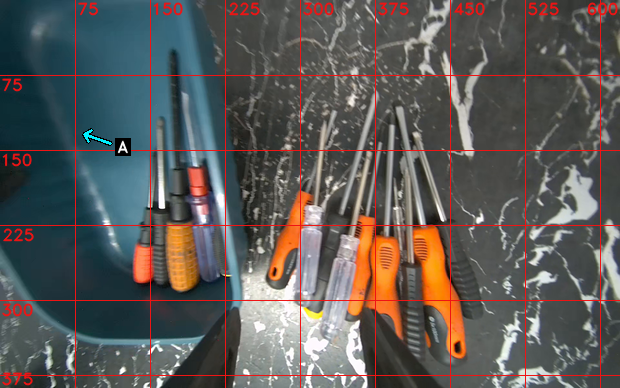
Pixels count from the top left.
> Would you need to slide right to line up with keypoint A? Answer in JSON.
{"result": false}
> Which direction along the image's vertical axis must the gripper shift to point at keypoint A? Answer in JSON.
{"result": "up"}
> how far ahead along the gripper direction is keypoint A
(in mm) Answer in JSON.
{"result_mm": 121}
